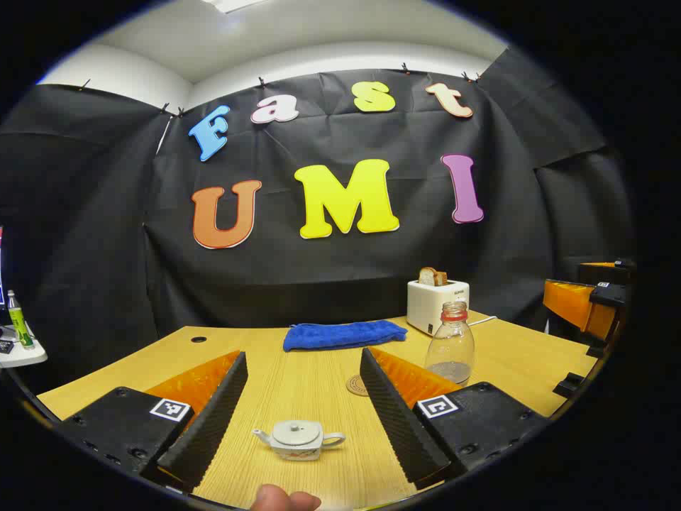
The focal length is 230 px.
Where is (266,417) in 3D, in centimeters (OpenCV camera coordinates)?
(-10.2, 28.6, 25.1)

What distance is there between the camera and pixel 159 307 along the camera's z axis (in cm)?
68.5

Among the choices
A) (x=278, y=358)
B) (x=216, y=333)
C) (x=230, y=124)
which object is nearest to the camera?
(x=278, y=358)

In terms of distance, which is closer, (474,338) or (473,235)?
(474,338)

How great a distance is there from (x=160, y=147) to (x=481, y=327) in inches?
62.79

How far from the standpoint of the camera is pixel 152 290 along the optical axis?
0.676 metres

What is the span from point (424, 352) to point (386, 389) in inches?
18.14

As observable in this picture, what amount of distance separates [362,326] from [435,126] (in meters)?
0.973

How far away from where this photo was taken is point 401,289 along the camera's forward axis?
2.409 feet

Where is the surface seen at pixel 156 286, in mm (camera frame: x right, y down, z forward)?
(-740, 141, 689)

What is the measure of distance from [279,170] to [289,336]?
0.659 m

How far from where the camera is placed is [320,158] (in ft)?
2.552

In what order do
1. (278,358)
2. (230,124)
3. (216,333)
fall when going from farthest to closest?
(230,124) > (216,333) > (278,358)

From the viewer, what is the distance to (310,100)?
32.94 inches

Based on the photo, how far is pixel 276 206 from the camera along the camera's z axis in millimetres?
756

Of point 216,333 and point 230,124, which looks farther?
point 230,124

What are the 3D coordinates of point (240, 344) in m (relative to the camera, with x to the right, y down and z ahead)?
(-0.274, 0.288, 0.550)

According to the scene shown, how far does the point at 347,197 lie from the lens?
755 mm

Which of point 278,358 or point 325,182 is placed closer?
point 278,358

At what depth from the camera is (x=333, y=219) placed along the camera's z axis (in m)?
0.750

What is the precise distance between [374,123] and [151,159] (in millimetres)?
1057

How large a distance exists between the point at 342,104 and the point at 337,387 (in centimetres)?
114.7

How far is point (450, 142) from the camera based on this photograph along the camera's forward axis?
0.790 m
